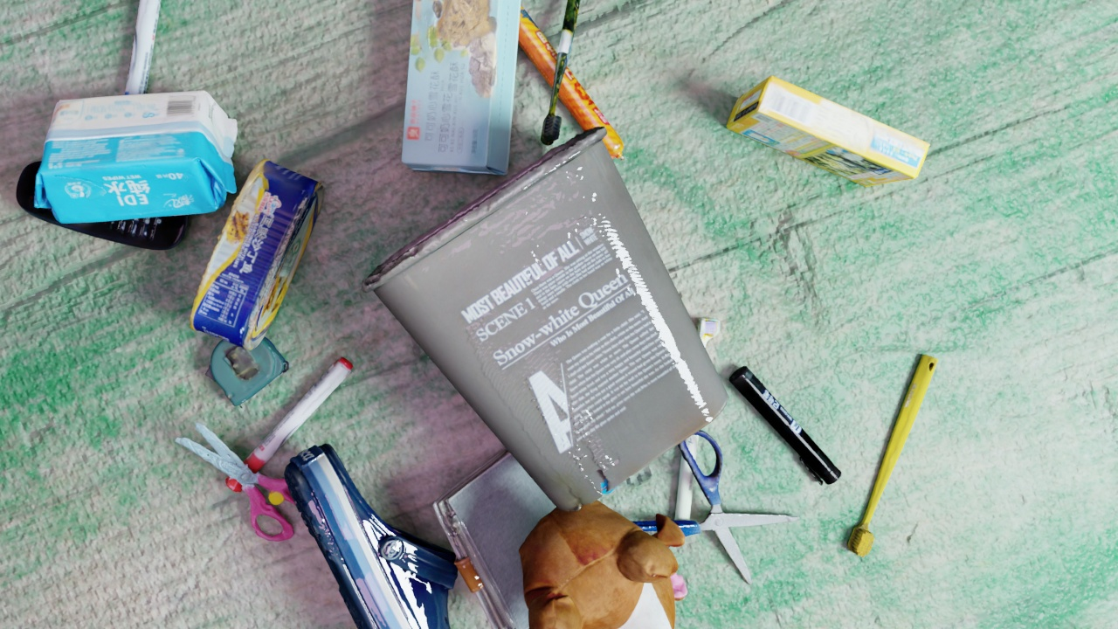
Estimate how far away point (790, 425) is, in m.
0.696
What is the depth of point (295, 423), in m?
0.672
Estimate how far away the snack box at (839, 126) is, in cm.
65.5
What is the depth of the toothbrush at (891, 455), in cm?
71.5
